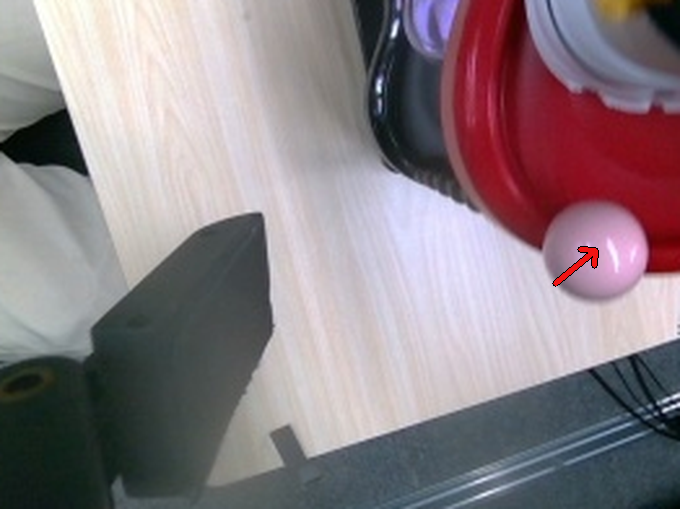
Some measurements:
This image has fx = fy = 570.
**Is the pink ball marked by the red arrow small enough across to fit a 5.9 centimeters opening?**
Yep

